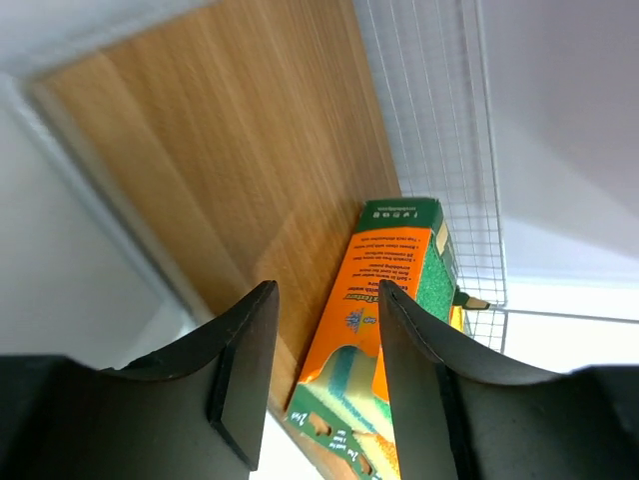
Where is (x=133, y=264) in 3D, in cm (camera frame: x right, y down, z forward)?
(-5.6, 0.7, 11.4)

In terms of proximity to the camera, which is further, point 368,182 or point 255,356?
point 368,182

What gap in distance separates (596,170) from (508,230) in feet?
0.25

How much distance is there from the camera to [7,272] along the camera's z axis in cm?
8.7

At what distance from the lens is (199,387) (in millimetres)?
63

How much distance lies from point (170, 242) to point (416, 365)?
77mm

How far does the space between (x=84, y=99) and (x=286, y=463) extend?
17.3cm

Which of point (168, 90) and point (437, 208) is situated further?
point (437, 208)

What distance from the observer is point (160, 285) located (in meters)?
0.12

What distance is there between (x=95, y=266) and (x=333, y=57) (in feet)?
0.51

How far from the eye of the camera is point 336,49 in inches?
8.02

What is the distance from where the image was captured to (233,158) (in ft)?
0.45

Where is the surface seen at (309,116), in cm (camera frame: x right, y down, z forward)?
(-0.7, -5.8, 18.2)

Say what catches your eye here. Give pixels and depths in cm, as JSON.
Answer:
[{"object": "board", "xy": [230, 171], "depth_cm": 13.7}]

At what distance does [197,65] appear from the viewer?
0.12 meters

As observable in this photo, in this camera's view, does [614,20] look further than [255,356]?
Yes

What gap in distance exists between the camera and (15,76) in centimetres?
8.8

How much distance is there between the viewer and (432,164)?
29.1cm
